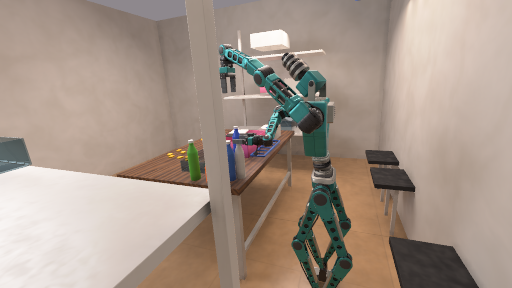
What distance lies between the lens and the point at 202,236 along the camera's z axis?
2143 millimetres

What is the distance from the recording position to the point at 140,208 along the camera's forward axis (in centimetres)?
48.1

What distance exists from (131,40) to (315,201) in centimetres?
447.6

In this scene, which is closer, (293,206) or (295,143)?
(293,206)

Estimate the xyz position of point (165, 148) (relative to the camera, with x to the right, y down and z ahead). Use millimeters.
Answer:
(-1996, 99, 4998)

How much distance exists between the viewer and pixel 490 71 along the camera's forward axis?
93.6cm

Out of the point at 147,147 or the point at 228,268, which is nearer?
the point at 228,268

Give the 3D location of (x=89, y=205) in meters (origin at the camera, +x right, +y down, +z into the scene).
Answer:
(-0.373, 0.138, 0.507)

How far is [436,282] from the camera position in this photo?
98.5 cm

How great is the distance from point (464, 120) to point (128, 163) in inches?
179.09

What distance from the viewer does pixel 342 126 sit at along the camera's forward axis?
12.724 ft

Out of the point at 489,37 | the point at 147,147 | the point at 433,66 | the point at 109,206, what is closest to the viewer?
the point at 109,206

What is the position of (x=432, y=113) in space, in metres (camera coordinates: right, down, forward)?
(1.191, -0.206, 1.529)

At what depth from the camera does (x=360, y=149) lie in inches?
152.51

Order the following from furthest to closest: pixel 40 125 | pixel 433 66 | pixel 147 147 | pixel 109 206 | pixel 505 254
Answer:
pixel 147 147
pixel 40 125
pixel 433 66
pixel 505 254
pixel 109 206

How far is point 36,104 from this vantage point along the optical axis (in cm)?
287.2

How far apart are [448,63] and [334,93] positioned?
249.8 cm

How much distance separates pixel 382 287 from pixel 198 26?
1.88m

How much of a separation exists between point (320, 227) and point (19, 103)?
373.1 cm

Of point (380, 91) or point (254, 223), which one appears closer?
point (254, 223)

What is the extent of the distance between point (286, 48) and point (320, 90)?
2556 millimetres

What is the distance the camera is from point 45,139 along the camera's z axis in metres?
2.97

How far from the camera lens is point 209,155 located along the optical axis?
17.71 inches
